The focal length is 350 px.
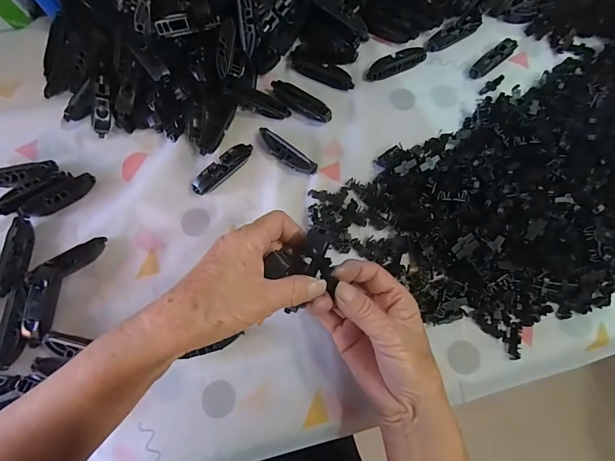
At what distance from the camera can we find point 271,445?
327 millimetres

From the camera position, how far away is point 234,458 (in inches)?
12.70

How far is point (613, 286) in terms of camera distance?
0.36 meters

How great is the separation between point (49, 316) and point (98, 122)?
0.707 ft

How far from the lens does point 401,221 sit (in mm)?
386

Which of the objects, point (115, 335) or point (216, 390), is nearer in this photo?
point (115, 335)

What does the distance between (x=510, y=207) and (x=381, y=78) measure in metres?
0.21

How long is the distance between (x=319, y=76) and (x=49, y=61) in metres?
0.32

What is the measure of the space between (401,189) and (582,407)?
34.40 inches

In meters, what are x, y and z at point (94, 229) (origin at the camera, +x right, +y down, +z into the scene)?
(-0.229, -0.001, 0.381)

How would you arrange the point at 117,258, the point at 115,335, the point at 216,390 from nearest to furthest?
the point at 115,335 < the point at 216,390 < the point at 117,258

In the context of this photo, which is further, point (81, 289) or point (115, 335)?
point (81, 289)

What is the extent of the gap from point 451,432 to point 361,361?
83 millimetres

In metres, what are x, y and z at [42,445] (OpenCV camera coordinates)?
(-0.157, 0.128, 0.210)

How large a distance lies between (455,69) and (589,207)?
0.733ft

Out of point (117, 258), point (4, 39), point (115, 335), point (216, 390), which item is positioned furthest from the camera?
point (4, 39)

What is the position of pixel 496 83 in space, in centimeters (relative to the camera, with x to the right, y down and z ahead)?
(23.1, -18.0, 43.5)

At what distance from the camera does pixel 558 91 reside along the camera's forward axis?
41.7 cm

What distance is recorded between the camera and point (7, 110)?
417 mm

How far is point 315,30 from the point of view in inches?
17.22

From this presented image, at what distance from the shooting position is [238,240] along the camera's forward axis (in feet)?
0.82

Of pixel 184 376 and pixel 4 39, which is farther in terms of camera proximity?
pixel 4 39

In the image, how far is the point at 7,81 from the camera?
42.8 centimetres
